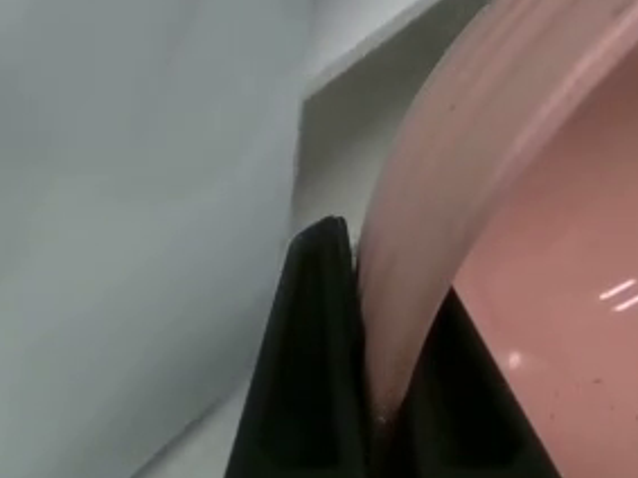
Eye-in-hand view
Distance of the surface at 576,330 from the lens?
Somewhere near 0.159 meters.

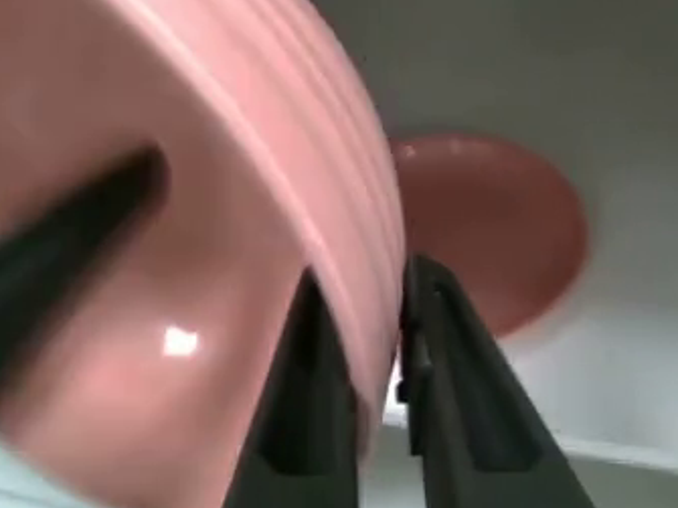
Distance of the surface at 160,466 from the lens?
Somewhere near 0.159 meters.

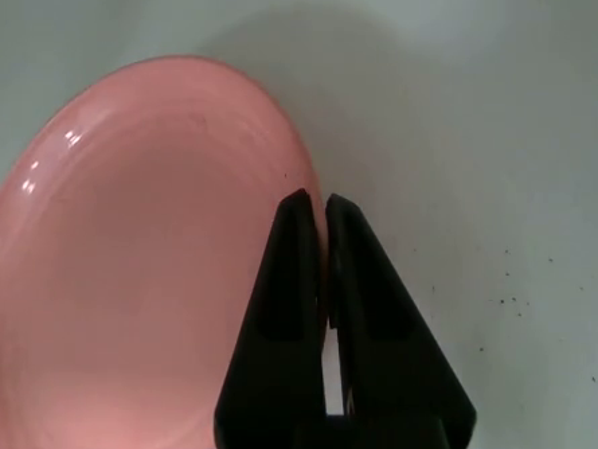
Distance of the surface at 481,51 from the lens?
Somewhere near 0.147 meters.

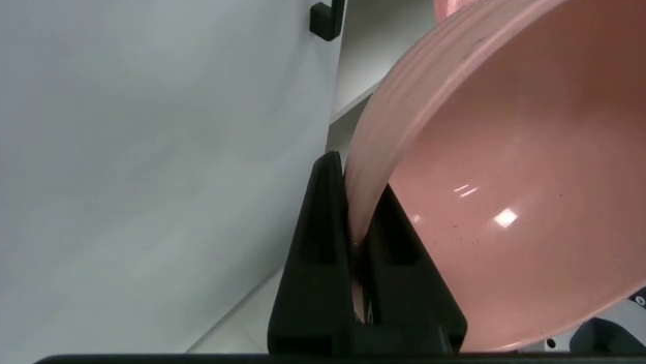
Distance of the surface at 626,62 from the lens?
Somewhere near 0.122 meters.

